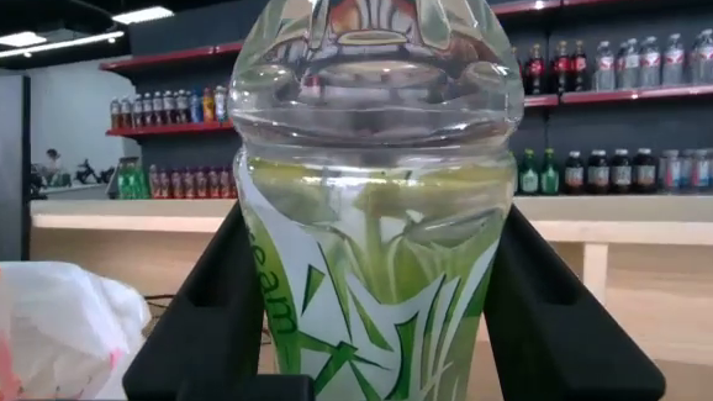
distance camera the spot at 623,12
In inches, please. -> 65
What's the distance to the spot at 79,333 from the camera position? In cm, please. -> 40
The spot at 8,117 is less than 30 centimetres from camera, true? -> no
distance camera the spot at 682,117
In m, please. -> 1.64
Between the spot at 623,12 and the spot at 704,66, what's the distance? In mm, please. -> 355
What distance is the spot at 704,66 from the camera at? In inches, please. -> 60
